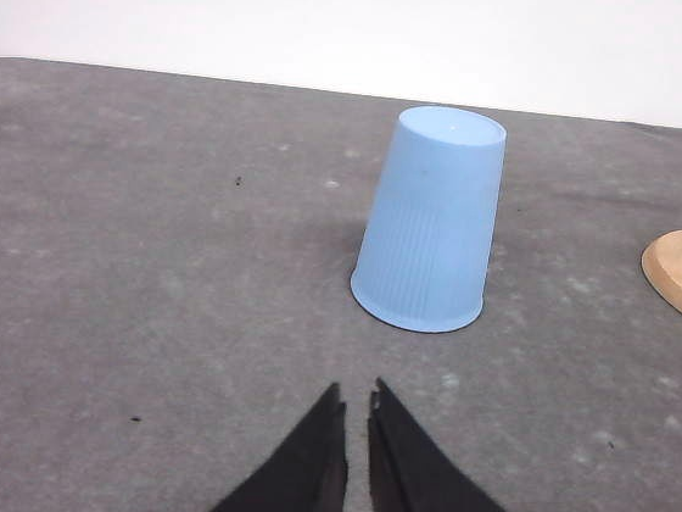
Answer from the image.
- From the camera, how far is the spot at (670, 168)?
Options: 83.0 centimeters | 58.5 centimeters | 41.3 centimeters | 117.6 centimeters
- 58.5 centimeters
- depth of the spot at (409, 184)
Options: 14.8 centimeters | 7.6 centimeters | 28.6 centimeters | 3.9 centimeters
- 28.6 centimeters
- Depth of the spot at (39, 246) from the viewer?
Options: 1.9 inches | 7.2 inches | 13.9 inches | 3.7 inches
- 13.9 inches
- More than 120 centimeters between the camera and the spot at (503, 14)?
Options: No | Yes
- No
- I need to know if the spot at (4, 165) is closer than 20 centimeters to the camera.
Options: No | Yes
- No
